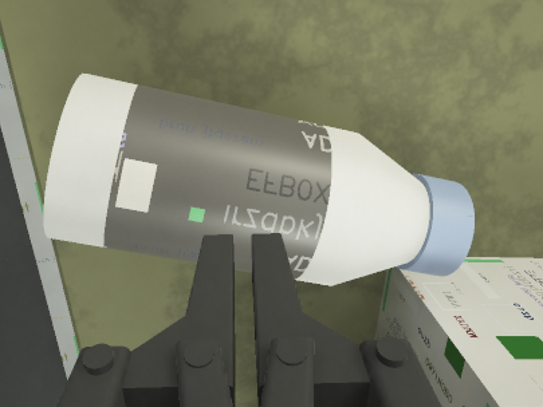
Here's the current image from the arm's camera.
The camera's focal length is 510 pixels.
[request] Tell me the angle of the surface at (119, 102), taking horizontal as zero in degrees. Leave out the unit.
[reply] 63
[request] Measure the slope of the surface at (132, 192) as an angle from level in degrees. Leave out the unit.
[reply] 6
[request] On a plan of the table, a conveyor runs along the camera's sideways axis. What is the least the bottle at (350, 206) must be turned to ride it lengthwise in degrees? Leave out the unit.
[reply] 15
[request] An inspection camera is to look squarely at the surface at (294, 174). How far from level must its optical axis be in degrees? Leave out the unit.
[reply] 54
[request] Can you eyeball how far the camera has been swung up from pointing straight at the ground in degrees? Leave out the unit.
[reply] 25
